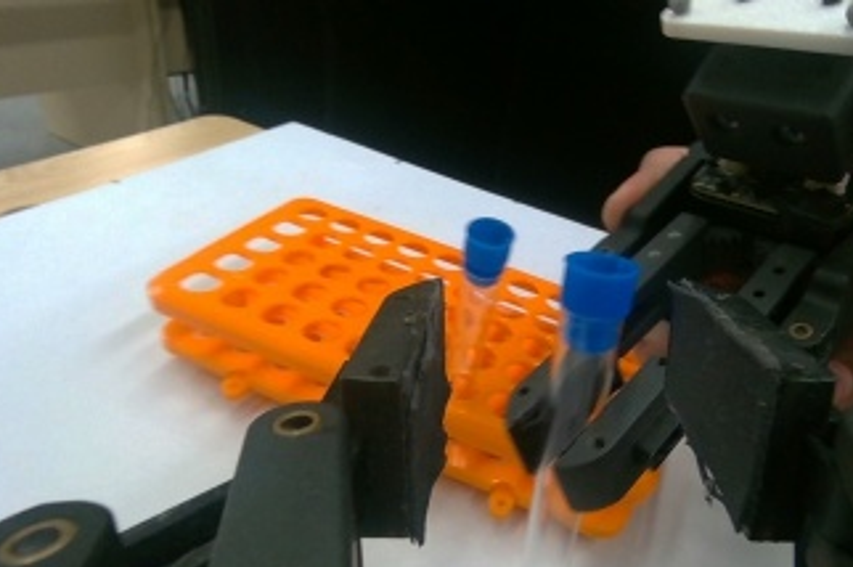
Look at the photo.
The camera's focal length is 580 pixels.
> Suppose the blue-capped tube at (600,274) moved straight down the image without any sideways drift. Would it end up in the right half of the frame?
yes
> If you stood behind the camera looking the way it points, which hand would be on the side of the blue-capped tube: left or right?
right
